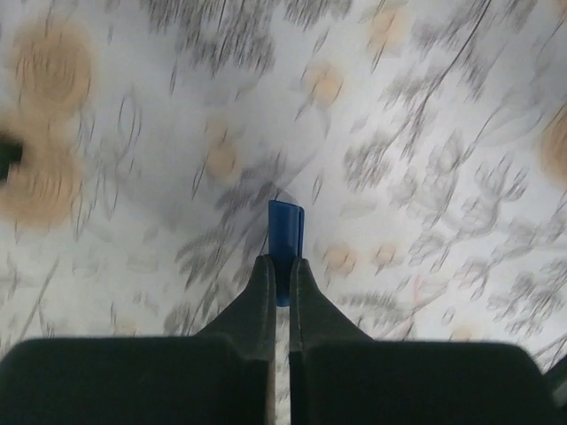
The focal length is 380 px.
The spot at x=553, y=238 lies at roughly 15.0 centimetres from the camera.
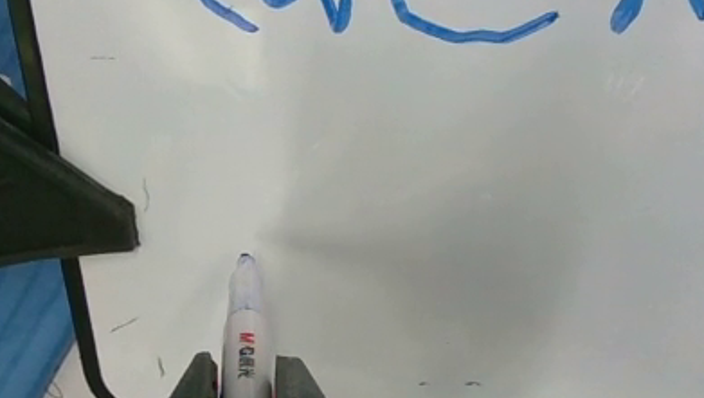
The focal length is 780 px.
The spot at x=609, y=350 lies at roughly 20.9 centimetres from the camera.
